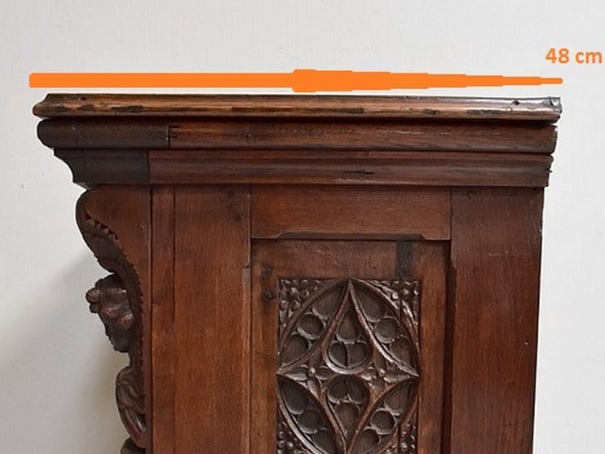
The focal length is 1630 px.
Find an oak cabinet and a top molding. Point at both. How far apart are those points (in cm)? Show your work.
Oak cabinet: pixel (323, 429), depth ≈ 157.8 cm
Top molding: pixel (299, 105), depth ≈ 148.1 cm
Gap across the image ≈ 29.3 cm
Depth gap = 157.8 - 148.1 = 9.7 cm
Distance = √(gap across the image² + depth gap²) = √(29.3² + 9.7²) = 30.9 cm
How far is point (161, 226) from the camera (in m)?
1.529
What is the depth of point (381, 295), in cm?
154.5
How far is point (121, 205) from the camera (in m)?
1.527
